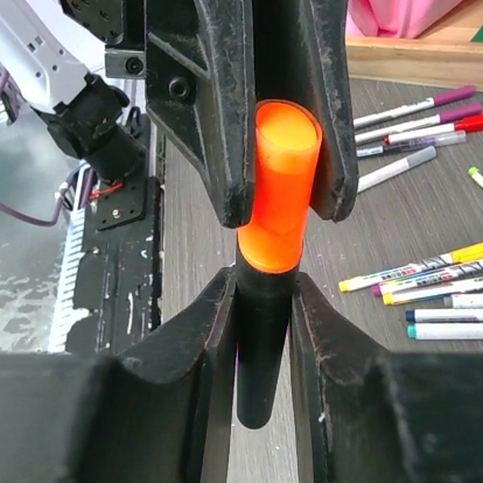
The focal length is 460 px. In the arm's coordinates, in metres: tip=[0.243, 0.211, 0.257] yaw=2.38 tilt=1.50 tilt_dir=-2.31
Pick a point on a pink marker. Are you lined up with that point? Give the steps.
Pink marker: pixel (475, 109)
Going straight down, the gripper lands at: (263, 280)
Gap right in the image ≈ 0.148 m
Gap up in the image ≈ 0.301 m
Image right, in the arm's axes = (cos(yaw), sin(yaw)) = (cos(2.38), sin(2.38)) = (-0.724, 0.690)
Image up, in the arm's axes = (-sin(yaw), cos(yaw)) = (-0.690, -0.724)
Move = gap right * image right + gap up * image up = 0.148 * (-0.724, 0.690) + 0.301 * (-0.690, -0.724) = (-0.315, -0.116) m
New position = tip + move = (0.243, 0.211) + (-0.315, -0.116) = (-0.072, 0.095) m
Length of the move = sqrt((-0.315)^2 + (-0.116)^2) = 0.336 m
Lined up (within 0.02 m)? 0.336 >= 0.02, so no
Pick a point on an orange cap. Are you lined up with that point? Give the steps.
Orange cap: pixel (288, 133)
Going straight down, the gripper lands at: (263, 280)
Gap right in the image ≈ 0.026 m
Gap up in the image ≈ -0.001 m
Image right, in the arm's axes = (cos(yaw), sin(yaw)) = (cos(2.38), sin(2.38)) = (-0.724, 0.690)
Image up, in the arm's axes = (-sin(yaw), cos(yaw)) = (-0.690, -0.724)
Move = gap right * image right + gap up * image up = 0.026 * (-0.724, 0.690) + (-0.001) * (-0.690, -0.724) = (-0.018, 0.019) m
New position = tip + move = (0.243, 0.211) + (-0.018, 0.019) = (0.225, 0.230) m
Length of the move = sqrt((-0.018)^2 + 0.019^2) = 0.026 m
Lined up (within 0.02 m)? 0.026 >= 0.02, so no
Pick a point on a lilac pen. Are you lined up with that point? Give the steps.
Lilac pen: pixel (456, 95)
Going straight down, the gripper lands at: (263, 280)
Gap right in the image ≈ 0.136 m
Gap up in the image ≈ 0.330 m
Image right, in the arm's axes = (cos(yaw), sin(yaw)) = (cos(2.38), sin(2.38)) = (-0.724, 0.690)
Image up, in the arm's axes = (-sin(yaw), cos(yaw)) = (-0.690, -0.724)
Move = gap right * image right + gap up * image up = 0.136 * (-0.724, 0.690) + 0.330 * (-0.690, -0.724) = (-0.326, -0.145) m
New position = tip + move = (0.243, 0.211) + (-0.326, -0.145) = (-0.083, 0.066) m
Length of the move = sqrt((-0.326)^2 + (-0.145)^2) = 0.357 m
Lined up (within 0.02 m)? 0.357 >= 0.02, so no
